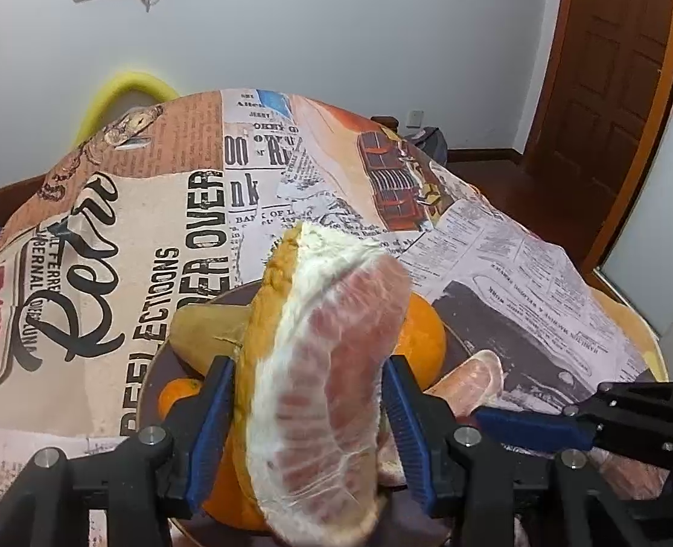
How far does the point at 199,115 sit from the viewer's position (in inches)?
18.19

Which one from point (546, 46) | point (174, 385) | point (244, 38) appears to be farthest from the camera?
point (546, 46)

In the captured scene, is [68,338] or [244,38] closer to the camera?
[68,338]

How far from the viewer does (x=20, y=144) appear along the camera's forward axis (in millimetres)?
921

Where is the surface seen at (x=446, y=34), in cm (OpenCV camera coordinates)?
(53.0, -110.8, 141.8)

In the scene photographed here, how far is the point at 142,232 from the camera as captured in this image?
0.34 m

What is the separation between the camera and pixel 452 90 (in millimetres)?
1656

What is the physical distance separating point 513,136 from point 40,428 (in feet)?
8.22

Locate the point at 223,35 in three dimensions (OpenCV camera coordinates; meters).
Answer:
(-0.385, -0.841, 1.074)

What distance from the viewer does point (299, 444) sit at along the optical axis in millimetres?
103

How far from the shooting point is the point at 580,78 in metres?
1.48

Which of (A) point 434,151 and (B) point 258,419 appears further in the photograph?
(A) point 434,151

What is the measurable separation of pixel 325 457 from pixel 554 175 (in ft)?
7.44

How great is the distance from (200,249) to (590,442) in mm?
334

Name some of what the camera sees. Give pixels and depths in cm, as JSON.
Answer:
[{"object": "large peeled pomelo wedge", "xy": [324, 389], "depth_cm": 10.9}]

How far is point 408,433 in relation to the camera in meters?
0.09

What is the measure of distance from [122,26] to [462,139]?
5.737ft

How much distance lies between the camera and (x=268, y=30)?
1131mm
